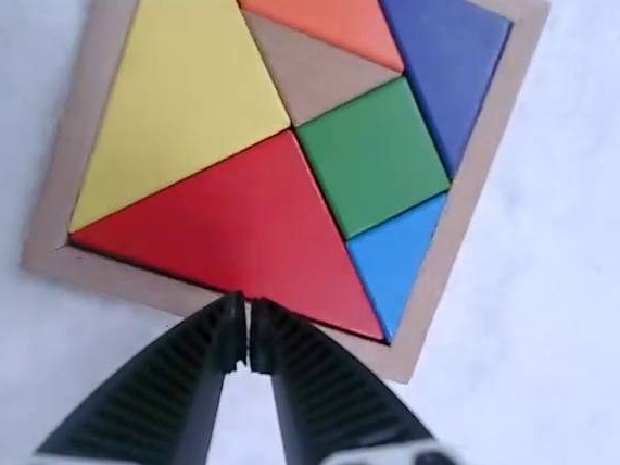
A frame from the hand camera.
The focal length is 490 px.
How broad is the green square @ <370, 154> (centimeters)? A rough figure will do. Probably around 4 centimeters.
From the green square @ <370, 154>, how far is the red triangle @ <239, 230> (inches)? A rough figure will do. About 2 inches apart.
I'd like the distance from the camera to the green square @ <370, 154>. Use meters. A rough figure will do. About 0.15 meters.
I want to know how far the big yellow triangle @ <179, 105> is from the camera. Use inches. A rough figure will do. Around 6 inches.
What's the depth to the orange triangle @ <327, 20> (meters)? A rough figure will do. It's 0.15 meters away.
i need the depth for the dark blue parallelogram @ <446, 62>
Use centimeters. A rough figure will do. 15 centimeters from the camera.
